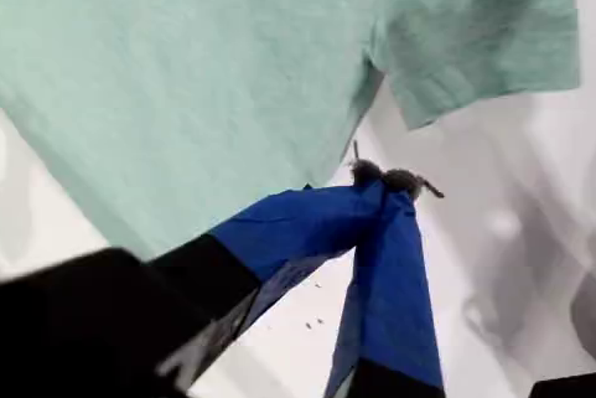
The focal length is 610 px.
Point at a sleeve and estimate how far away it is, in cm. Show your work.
Pixel: (481, 22)
Edge pixels: (373, 36), (575, 12)
Size in the image = √((575 − 373)² + (36 − 12)²) = 203 px
Actual size ≈ 7.8 cm
Distance from the camera = focal length × actual size / size in the image = 610 × 7.8 / 203 = 23.4 cm
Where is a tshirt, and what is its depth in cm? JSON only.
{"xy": [200, 99], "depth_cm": 31.2}
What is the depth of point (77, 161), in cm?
36.7
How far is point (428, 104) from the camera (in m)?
0.252
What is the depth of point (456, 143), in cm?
25.7
